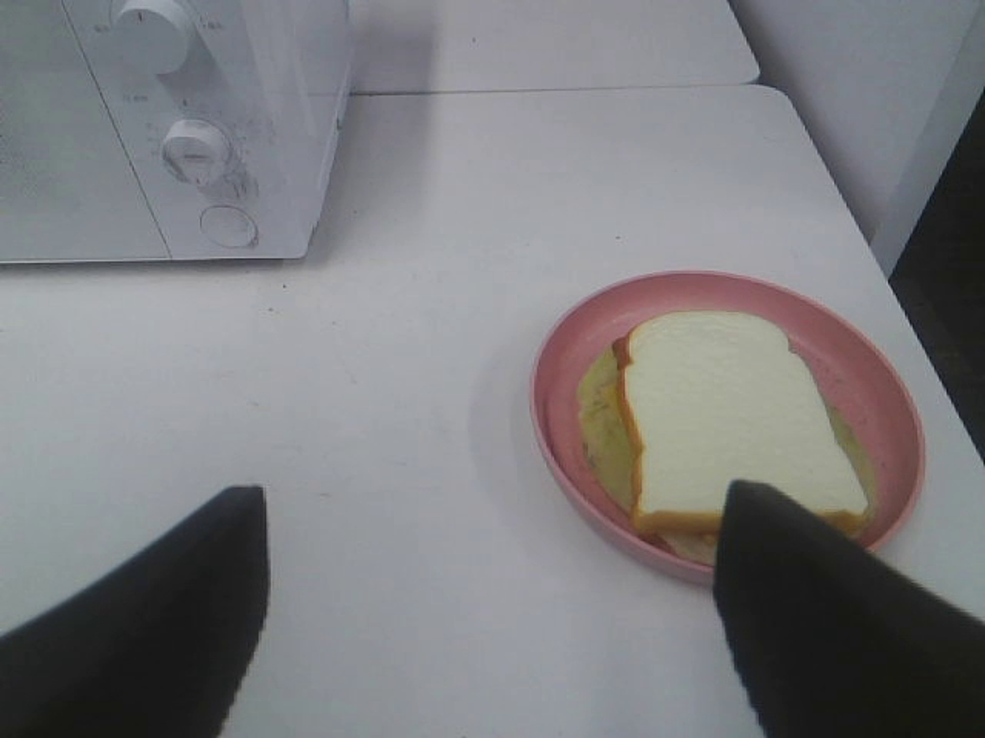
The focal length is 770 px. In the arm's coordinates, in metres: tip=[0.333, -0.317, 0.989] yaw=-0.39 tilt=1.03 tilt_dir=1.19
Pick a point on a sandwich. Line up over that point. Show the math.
Sandwich: at (724, 406)
Where the gripper would land: below the picture
Offset right in the picture ≈ 0.122 m
Offset up in the picture ≈ 0.167 m
Picture right, in the arm's axes = (cos(yaw), sin(yaw)) = (cos(-0.39), sin(-0.39)) = (0.925, -0.380)
Picture up, in the arm's axes = (-sin(yaw), cos(yaw)) = (0.380, 0.925)
Move = offset right × picture right + offset up × picture up = 0.122 × (0.925, -0.380) + 0.167 × (0.380, 0.925) = (0.176, 0.108) m
New position = tip + move = (0.333, -0.317) + (0.176, 0.108) = (0.509, -0.209) m
Length of the move = √(0.176² + 0.108²) = 0.206 m
Lined up to begin with (within 0.02 m)? 0.206 ≥ 0.02, so no
